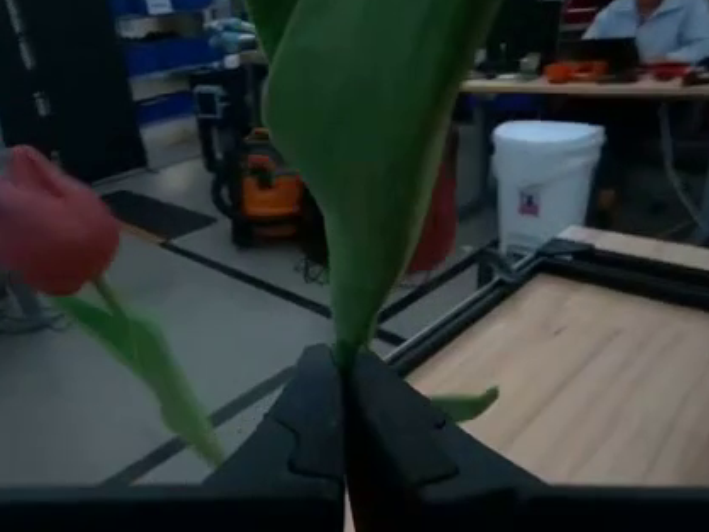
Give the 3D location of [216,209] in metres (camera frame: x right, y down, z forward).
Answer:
(-0.937, -0.379, 3.666)

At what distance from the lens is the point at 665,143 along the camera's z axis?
2.610m

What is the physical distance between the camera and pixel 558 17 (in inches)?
133.07

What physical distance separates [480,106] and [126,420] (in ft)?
7.987

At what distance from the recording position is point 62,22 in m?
3.860

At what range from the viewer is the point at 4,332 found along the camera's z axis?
8.145 feet

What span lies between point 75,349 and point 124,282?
1.868ft

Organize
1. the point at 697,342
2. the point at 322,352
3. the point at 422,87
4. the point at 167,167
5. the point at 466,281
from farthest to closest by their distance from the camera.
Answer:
the point at 167,167 > the point at 466,281 > the point at 697,342 > the point at 322,352 > the point at 422,87

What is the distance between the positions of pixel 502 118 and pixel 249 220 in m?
1.478

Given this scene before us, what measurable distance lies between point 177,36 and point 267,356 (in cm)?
393.3

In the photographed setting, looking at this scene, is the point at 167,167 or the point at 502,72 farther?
the point at 167,167

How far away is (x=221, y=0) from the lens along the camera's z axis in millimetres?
5117

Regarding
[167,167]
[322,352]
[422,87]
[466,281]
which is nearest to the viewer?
[422,87]

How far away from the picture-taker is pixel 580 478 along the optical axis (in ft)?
1.485

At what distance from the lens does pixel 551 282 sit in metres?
0.757

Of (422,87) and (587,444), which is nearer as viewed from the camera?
(422,87)

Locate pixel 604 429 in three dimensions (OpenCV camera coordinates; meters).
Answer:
(0.218, 0.144, 0.502)

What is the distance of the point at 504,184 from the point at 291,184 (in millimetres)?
1048

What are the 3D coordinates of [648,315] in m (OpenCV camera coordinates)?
(0.337, 0.057, 0.667)

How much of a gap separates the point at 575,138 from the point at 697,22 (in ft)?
2.986

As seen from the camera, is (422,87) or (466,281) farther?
(466,281)

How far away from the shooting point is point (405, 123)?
0.084 metres

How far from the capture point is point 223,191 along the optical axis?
3326 mm
